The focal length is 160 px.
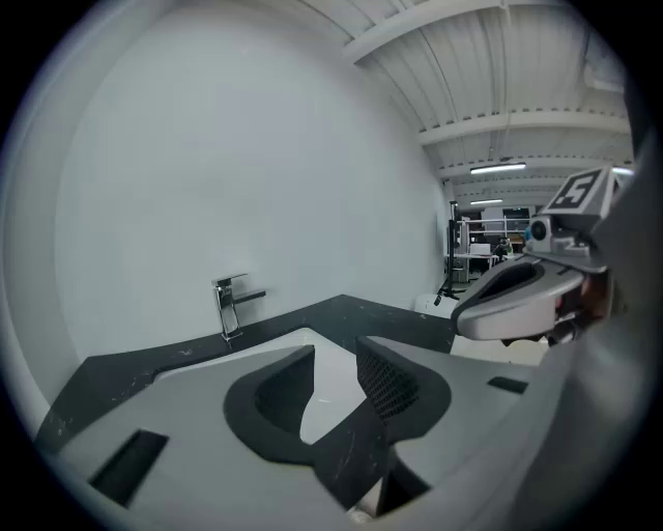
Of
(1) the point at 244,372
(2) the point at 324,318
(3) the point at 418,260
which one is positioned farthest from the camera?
(3) the point at 418,260

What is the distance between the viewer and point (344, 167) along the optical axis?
76.8 centimetres

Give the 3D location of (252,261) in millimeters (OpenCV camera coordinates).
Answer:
(-265, -11, 483)

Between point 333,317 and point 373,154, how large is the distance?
113.0cm

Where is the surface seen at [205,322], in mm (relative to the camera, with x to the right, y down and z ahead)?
(-381, 171, 378)

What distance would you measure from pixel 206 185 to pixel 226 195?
69 millimetres

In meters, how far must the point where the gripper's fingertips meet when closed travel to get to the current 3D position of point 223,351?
0.39

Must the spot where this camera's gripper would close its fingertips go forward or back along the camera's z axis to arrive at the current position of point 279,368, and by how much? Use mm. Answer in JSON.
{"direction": "back", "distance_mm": 40}

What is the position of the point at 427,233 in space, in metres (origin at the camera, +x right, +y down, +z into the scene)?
(1.314, -0.437, 1.956)

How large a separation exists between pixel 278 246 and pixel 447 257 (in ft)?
14.13

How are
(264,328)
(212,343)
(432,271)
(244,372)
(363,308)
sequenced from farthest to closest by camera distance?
1. (432,271)
2. (363,308)
3. (264,328)
4. (212,343)
5. (244,372)

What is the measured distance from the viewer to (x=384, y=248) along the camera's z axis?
3.562ft

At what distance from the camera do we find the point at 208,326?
38.4cm

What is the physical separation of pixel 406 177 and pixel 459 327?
1.77 metres

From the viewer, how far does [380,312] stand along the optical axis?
53.7cm

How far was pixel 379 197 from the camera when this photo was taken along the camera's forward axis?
40.26 inches

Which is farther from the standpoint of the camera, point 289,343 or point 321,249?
point 321,249

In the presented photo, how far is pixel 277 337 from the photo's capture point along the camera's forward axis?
1.392ft

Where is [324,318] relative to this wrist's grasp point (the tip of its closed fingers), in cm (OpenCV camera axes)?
(-3.5, 13.0, 40.8)

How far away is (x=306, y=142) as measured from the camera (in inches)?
23.37

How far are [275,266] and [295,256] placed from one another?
9.2 cm

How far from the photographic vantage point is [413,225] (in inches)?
60.39

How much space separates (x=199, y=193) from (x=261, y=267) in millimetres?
305

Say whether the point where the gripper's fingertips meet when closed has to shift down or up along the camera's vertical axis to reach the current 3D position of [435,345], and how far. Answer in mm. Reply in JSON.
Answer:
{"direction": "down", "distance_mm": 143}

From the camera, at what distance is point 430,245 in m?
2.09

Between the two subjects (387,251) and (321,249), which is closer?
(321,249)

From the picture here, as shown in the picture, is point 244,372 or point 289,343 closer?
point 244,372
